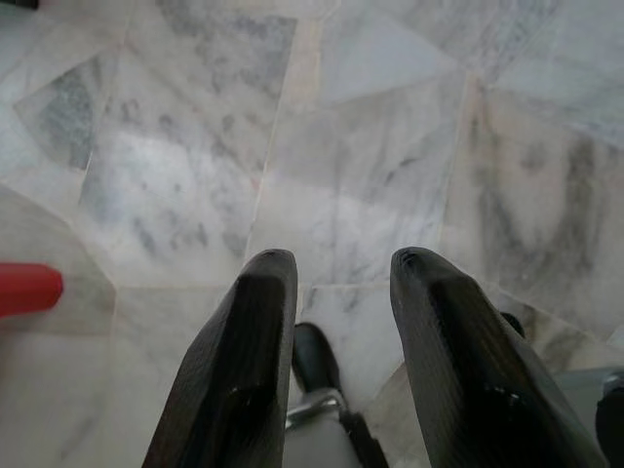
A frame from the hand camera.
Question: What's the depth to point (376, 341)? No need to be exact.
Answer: About 66 cm

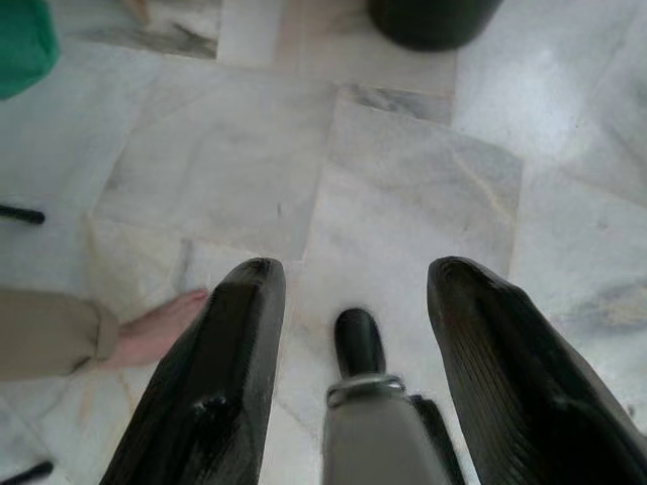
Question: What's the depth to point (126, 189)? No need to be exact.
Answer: About 73 cm

